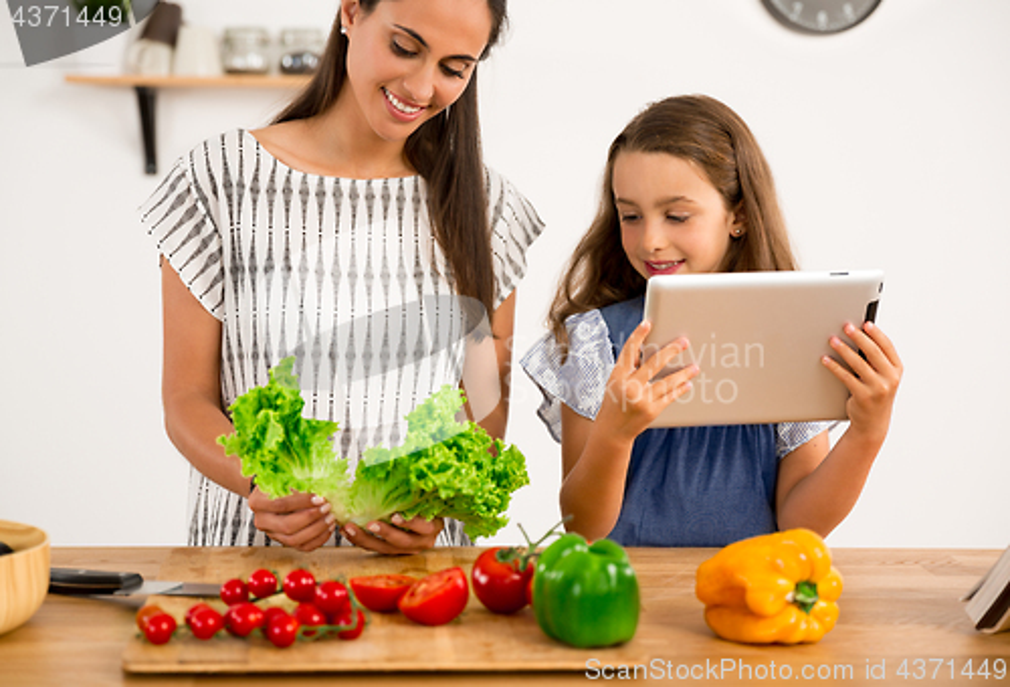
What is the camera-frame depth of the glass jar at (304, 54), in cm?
302.7
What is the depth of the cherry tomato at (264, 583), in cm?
105.9
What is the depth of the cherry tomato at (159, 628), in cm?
94.6
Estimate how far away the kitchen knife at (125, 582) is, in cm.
110.6
